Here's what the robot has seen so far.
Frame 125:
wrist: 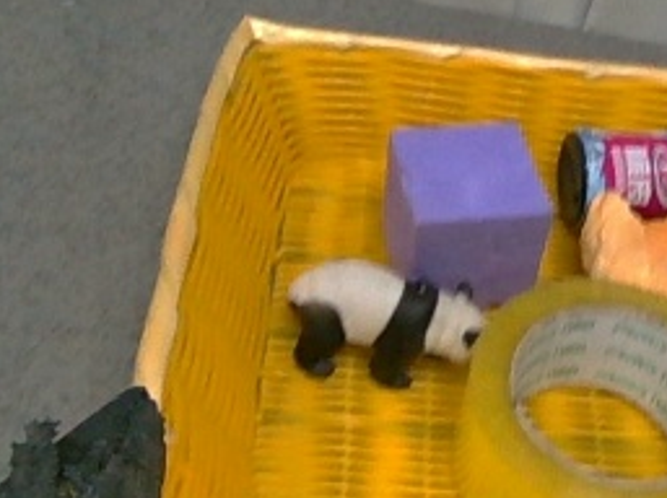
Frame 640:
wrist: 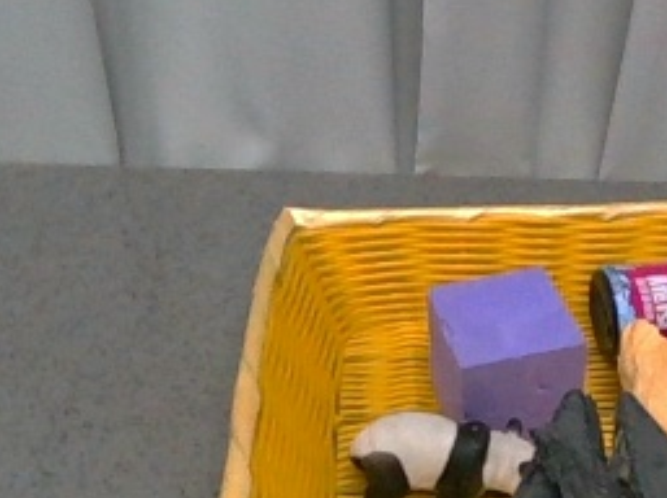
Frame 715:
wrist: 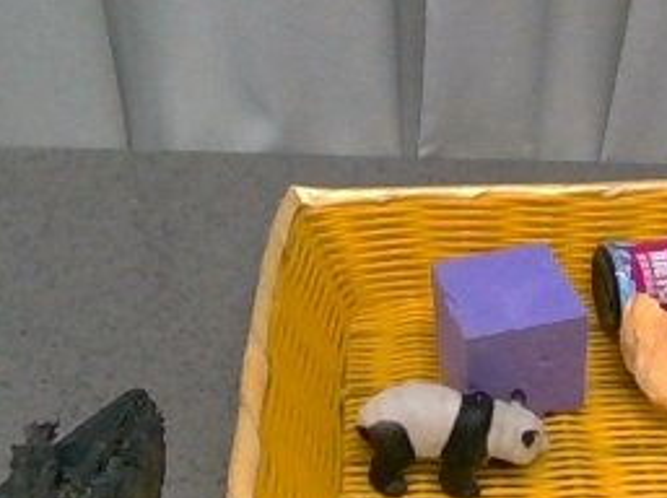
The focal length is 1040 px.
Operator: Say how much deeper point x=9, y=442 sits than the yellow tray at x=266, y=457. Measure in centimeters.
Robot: approximately 10.5 cm
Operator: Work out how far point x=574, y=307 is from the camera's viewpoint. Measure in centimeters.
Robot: approximately 44.8 cm
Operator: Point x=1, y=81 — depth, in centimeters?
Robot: approximately 69.9 cm
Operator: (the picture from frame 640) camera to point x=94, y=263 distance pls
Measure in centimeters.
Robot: approximately 61.9 cm
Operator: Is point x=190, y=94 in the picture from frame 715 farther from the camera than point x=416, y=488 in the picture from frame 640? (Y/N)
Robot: Y
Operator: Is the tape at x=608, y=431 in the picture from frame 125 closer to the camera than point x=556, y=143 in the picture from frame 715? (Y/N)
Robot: Y
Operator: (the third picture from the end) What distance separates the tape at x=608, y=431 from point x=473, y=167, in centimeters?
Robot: approximately 12.2 cm
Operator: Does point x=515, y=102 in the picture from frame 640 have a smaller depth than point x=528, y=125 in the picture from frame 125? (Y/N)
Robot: N
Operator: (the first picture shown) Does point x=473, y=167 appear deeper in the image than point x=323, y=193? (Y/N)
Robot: N
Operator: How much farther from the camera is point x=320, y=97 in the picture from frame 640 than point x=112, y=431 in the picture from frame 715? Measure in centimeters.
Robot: 57.6 cm
